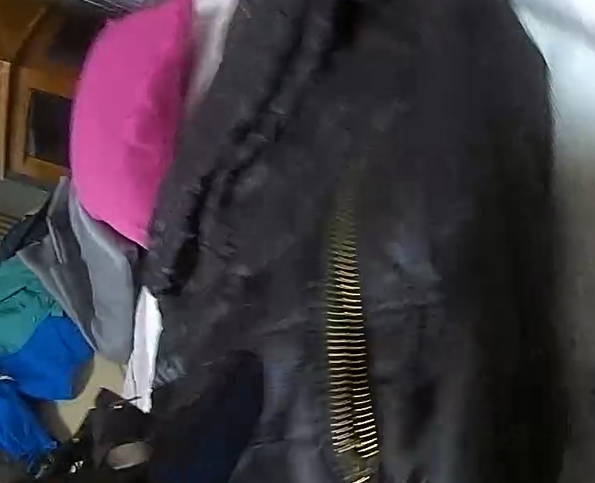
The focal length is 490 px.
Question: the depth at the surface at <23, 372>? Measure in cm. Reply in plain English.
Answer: The image puts the surface at <23, 372> at a depth of 90.3 cm.

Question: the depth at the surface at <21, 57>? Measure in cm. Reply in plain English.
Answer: The image puts the surface at <21, 57> at a depth of 100.3 cm.

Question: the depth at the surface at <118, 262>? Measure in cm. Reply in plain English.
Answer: The image puts the surface at <118, 262> at a depth of 87.9 cm.

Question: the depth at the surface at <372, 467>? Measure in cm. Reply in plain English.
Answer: The image puts the surface at <372, 467> at a depth of 15.0 cm.

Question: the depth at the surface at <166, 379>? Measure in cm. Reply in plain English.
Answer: The image puts the surface at <166, 379> at a depth of 49.0 cm.

